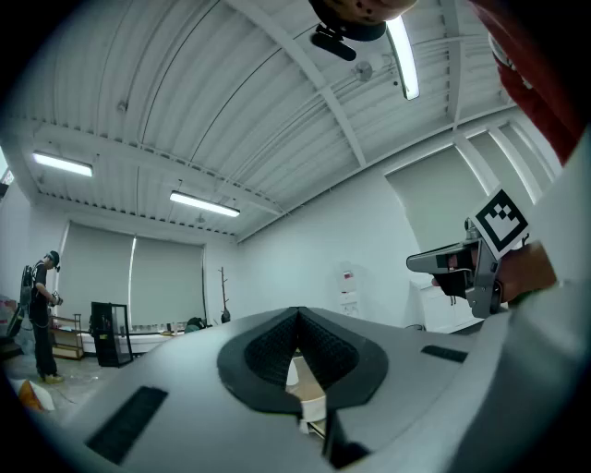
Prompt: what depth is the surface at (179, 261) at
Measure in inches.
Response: About 113.7 in.

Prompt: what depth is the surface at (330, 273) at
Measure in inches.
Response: About 92.9 in.

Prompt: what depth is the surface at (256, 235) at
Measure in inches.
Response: About 148.9 in.

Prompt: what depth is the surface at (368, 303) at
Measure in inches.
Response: About 73.9 in.

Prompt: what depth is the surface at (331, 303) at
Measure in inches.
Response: About 88.2 in.

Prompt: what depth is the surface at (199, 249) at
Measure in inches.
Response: About 133.6 in.

